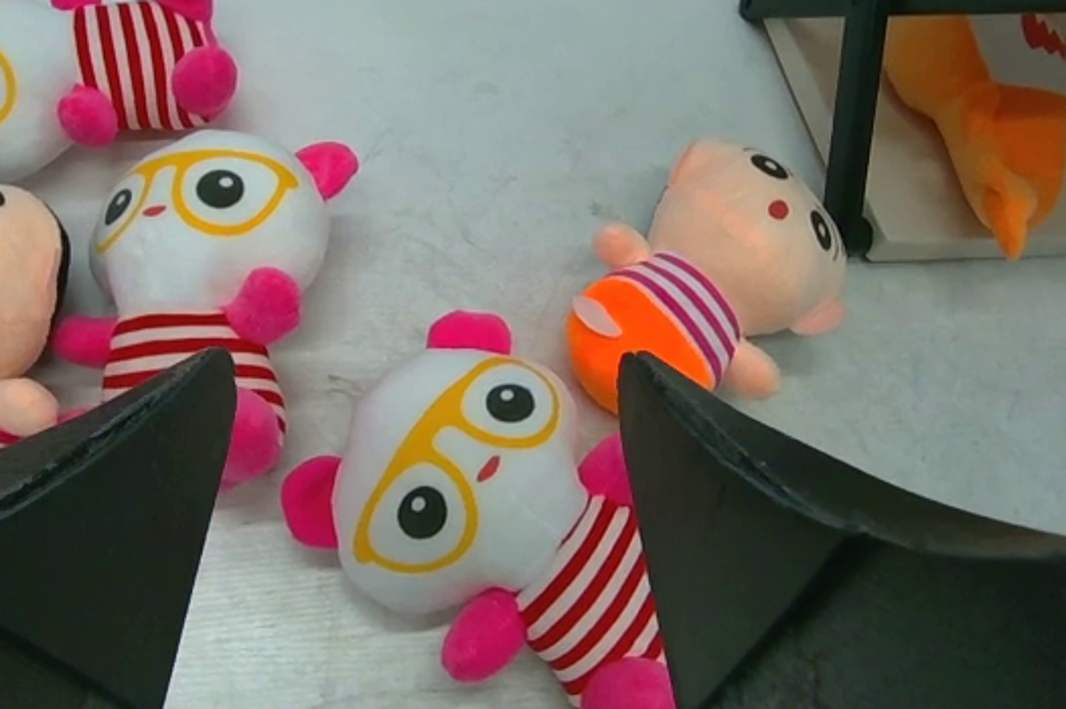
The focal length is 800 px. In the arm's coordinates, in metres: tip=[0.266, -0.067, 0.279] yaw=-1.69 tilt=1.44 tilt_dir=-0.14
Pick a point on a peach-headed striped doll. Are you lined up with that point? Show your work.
Peach-headed striped doll: at (740, 260)
Where the gripper would land, going straight down: (372, 587)
Gap right in the image ≈ 0.172 m
Gap up in the image ≈ 0.155 m
Image right, in the arm's axes = (cos(yaw), sin(yaw)) = (cos(-1.69), sin(-1.69)) = (-0.119, -0.993)
Image up, in the arm's axes = (-sin(yaw), cos(yaw)) = (0.993, -0.119)
Move = gap right × image right + gap up × image up = 0.172 × (-0.119, -0.993) + 0.155 × (0.993, -0.119) = (0.133, -0.189) m
New position = tip + move = (0.266, -0.067) + (0.133, -0.189) = (0.399, -0.256) m
Length of the move = √(0.133² + (-0.189)²) = 0.231 m
Lined up (within 0.02 m)? 0.231 ≥ 0.02, so no
